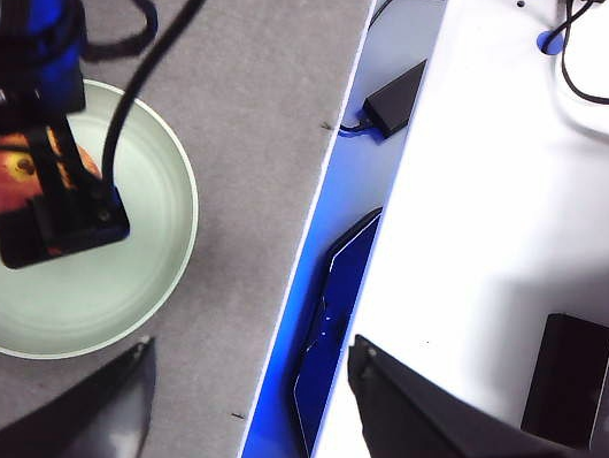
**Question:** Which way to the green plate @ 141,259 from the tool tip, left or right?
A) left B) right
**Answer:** A)

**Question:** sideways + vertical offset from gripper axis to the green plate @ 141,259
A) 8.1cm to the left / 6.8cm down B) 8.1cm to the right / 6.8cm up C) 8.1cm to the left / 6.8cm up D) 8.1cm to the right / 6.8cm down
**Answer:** A)

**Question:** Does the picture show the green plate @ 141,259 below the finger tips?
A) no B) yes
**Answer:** A)

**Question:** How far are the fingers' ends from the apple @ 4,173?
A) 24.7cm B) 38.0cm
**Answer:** A)

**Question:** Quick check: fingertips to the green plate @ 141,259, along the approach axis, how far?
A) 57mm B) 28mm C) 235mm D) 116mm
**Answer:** C)

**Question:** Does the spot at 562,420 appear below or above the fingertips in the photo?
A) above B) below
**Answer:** B)

